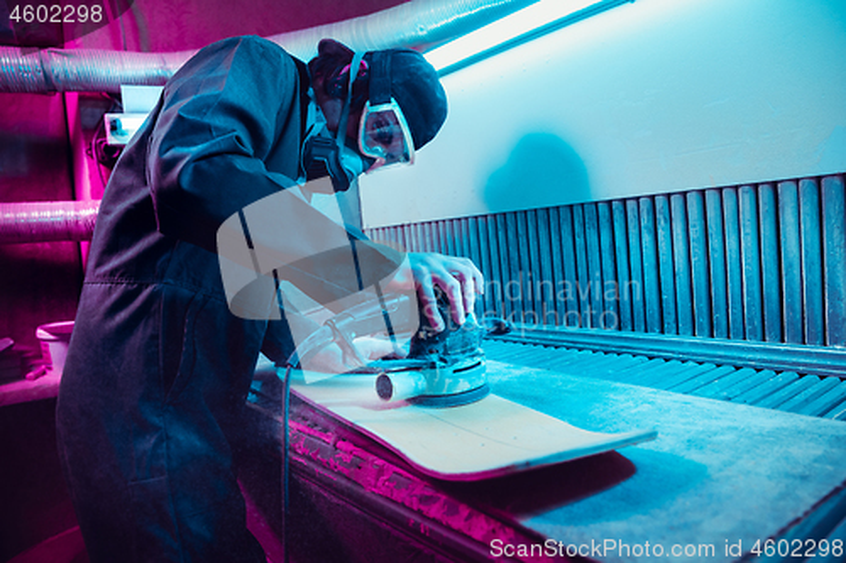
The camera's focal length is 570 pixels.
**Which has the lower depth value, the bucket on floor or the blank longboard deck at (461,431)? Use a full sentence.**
Of the bucket on floor and the blank longboard deck at (461,431), nearest the camera position is the blank longboard deck.

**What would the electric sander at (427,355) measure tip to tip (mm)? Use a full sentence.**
The length of the electric sander at (427,355) is about 300 mm.

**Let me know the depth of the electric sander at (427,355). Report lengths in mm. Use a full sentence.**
The camera sees the electric sander at (427,355) at a depth of 976 mm.

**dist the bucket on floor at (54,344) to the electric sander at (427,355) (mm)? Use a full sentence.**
The direct distance between the bucket on floor at (54,344) and the electric sander at (427,355) works out to 1498 mm.

